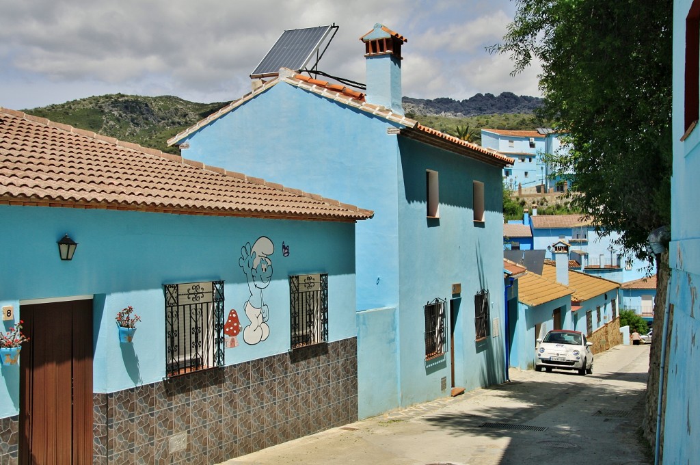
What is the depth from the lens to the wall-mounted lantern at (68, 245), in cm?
741.8
